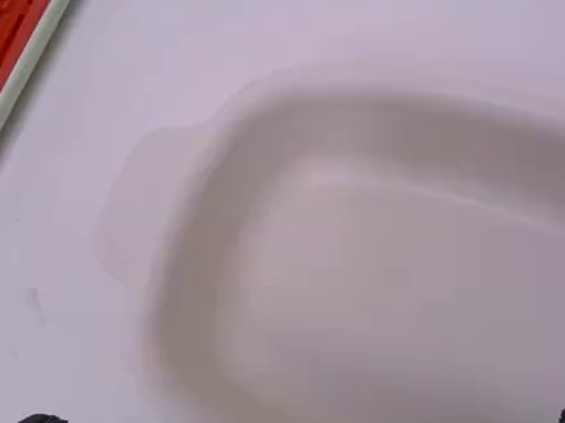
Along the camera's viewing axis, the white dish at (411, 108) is 7.6 in out.
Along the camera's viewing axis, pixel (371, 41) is 9.8 in out.
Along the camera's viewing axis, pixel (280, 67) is 9.9 in out.
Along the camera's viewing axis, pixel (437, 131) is 7.7 in out.
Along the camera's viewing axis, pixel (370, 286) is 7.8 in out.
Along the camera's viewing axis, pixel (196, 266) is 7.6 in out.
